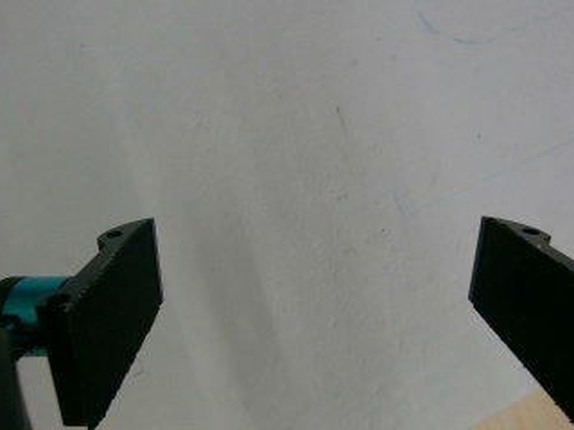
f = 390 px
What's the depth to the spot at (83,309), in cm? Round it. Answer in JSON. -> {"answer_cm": 6}
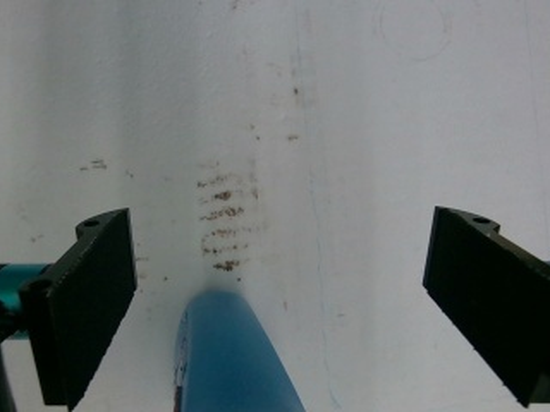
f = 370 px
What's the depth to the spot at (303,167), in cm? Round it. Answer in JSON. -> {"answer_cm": 25}
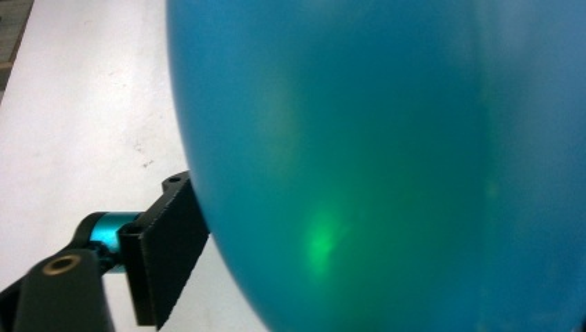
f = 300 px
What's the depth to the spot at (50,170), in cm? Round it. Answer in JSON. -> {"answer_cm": 21}
